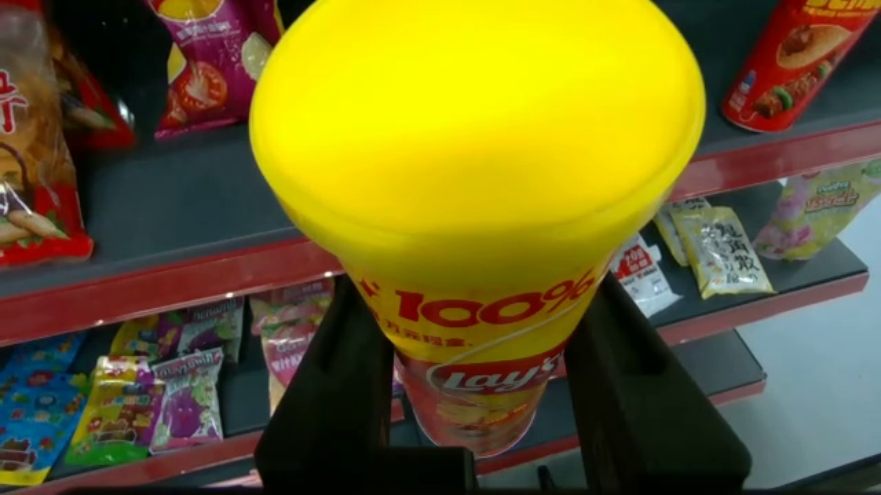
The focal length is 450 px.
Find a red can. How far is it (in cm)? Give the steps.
Position in the image: (815, 28)
Edge pixels: (766, 30), (828, 78)
Apparent span = sqrt((828 - 766)^2 + (78 - 30)^2) = 78 px
Physical span: about 6.6 cm
Distance = focal length * physical span / apparent span = 450 * 6.6 / 78 = 38.1 cm
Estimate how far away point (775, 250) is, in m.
0.82
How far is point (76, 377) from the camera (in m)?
0.71
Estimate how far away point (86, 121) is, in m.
0.43
